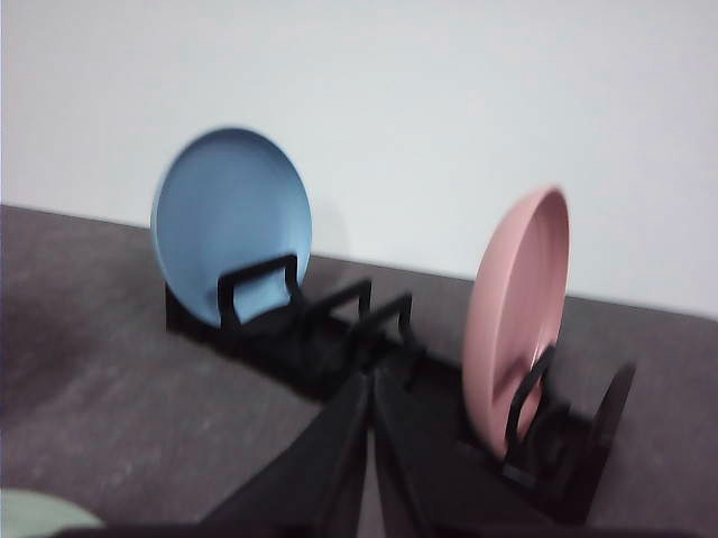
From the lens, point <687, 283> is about 71.1cm away.
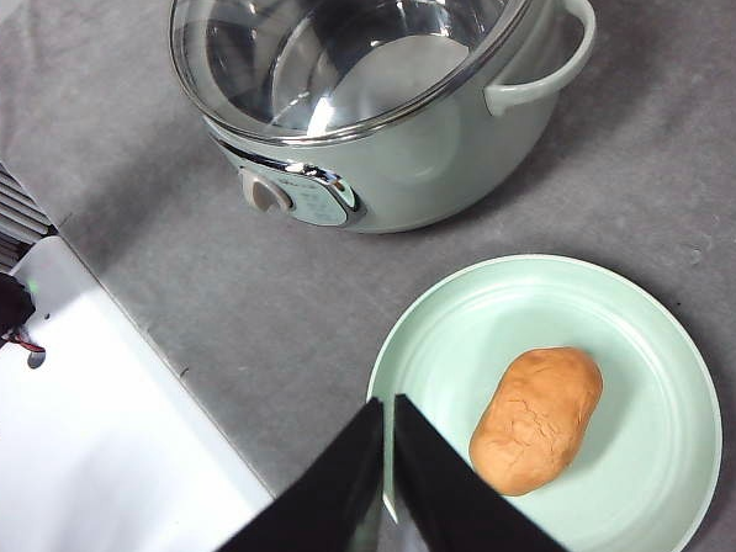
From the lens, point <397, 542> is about 34.8cm away.
